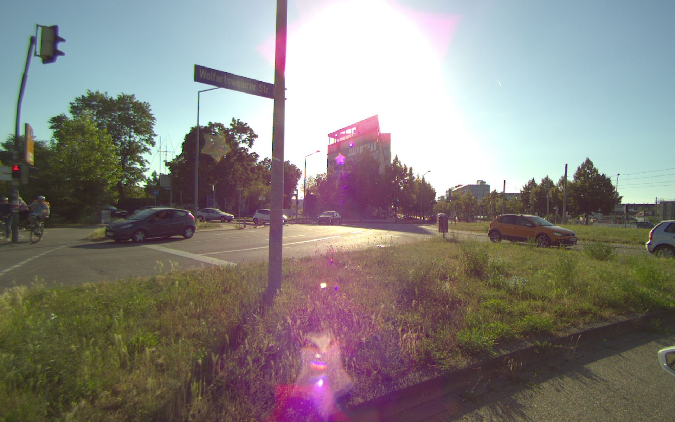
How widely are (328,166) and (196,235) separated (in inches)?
1681

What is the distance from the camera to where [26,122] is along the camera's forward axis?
14.6 meters

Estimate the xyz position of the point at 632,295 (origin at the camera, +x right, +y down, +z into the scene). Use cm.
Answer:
(437, 118, 517)

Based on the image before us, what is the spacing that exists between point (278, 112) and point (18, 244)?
39.4 feet

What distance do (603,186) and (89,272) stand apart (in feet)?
303

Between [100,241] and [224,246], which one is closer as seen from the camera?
[224,246]

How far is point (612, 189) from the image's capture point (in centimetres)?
7699

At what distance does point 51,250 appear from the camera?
9.89 m

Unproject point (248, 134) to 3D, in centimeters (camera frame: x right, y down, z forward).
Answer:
(-1523, -1255, 5719)

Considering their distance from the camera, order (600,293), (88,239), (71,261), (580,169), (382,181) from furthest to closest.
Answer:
(580,169), (382,181), (88,239), (71,261), (600,293)

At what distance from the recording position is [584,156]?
79.5 meters

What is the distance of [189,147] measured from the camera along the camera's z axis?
56.1 m

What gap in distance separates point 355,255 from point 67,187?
22.3m

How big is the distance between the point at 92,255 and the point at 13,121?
31.5ft

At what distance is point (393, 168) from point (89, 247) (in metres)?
61.0

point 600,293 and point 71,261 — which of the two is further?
point 71,261

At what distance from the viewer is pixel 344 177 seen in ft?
200

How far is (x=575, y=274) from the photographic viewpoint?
670 centimetres

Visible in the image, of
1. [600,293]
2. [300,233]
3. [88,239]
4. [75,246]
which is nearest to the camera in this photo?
[600,293]

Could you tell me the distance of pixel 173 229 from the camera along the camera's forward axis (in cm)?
1639

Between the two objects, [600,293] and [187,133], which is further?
[187,133]

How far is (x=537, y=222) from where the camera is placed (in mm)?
15872

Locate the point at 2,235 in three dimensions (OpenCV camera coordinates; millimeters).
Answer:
(-13544, 854, 13874)
